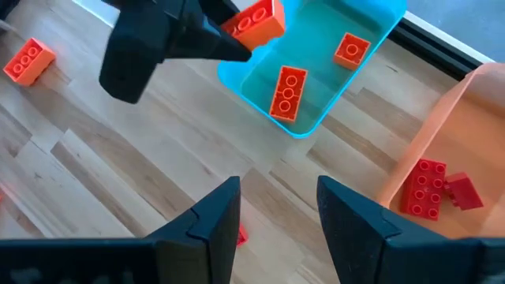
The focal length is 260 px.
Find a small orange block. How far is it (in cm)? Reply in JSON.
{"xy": [25, 67], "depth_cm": 37.6}
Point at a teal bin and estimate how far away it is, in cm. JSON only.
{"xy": [319, 19], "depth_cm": 34.1}
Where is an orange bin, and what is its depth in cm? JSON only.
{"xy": [460, 138], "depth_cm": 29.9}
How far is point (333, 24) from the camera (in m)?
0.34
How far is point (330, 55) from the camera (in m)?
0.33
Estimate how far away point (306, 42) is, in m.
0.34
